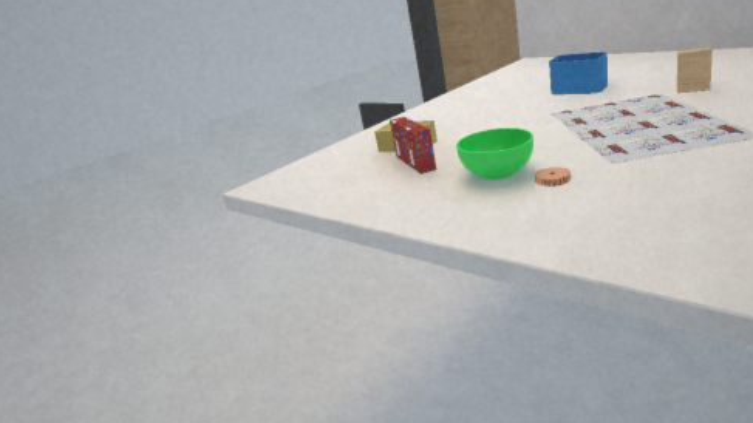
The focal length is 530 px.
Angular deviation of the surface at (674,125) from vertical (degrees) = 90
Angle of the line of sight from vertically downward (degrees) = 67
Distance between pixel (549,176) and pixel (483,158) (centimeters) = 9.0
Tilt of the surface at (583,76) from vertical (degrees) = 0
